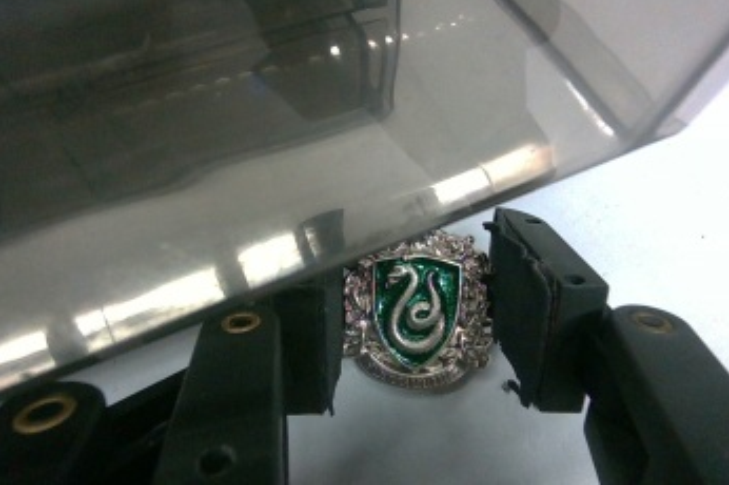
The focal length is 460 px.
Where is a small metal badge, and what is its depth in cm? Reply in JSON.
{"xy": [416, 321], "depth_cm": 8.3}
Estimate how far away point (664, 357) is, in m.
0.06
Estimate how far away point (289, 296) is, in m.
0.07
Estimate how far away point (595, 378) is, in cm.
7.1
